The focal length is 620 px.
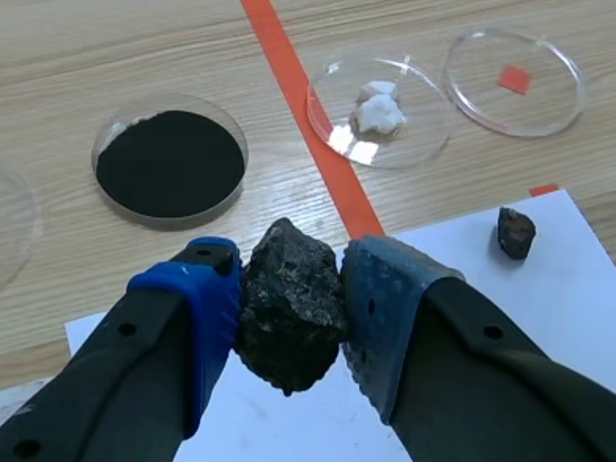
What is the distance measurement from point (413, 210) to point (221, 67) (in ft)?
0.493

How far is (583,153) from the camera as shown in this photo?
1.309 feet

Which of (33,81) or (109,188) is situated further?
(33,81)

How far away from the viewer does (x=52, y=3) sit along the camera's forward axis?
1.319 ft

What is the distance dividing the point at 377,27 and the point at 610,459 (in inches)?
15.49

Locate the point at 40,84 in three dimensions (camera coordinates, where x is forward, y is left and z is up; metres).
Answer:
(0.365, 0.162, 0.089)

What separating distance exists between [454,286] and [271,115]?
28.0 centimetres

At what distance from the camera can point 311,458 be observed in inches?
10.84

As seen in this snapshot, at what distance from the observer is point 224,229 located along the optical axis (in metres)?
0.331

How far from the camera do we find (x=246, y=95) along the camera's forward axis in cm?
38.4

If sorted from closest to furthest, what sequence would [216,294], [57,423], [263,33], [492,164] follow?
[57,423] < [216,294] < [492,164] < [263,33]

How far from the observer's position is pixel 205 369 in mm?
118

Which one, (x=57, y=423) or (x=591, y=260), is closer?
(x=57, y=423)

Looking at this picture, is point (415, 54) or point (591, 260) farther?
point (415, 54)

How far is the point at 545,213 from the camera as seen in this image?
1.213ft

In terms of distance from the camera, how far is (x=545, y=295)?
341 mm

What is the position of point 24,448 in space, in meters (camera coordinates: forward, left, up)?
(0.072, 0.035, -0.027)

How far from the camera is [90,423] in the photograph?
76 millimetres

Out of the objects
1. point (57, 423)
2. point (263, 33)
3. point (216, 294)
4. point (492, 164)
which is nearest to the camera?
point (57, 423)

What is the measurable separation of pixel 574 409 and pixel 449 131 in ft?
1.064

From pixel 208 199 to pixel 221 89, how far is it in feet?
0.285

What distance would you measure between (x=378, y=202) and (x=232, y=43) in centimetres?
14.6

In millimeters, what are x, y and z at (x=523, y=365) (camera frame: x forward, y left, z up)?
(92, -31, -20)
